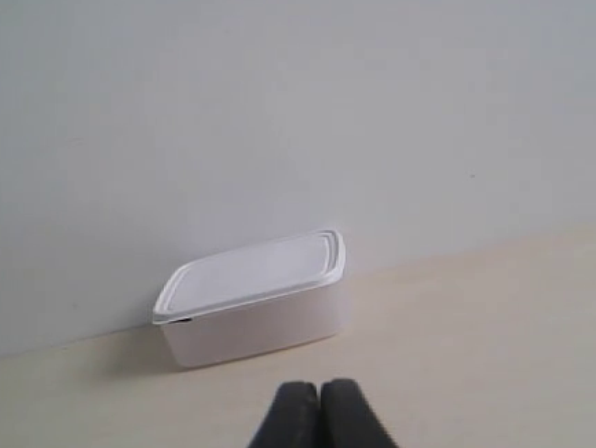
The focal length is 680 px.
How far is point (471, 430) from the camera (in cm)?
46.5
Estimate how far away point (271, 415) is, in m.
0.102
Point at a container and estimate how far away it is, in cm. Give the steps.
Position in the image: (264, 297)
Endpoints: (154, 322), (340, 281)
Apparent size = sqrt((340 - 154)^2 + (322 - 281)^2) = 190 px
Physical size ≈ 17.7 cm
Depth = focal length * physical size / apparent size = 680 * 17.7 / 190 = 63.3 cm
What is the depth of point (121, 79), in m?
0.680
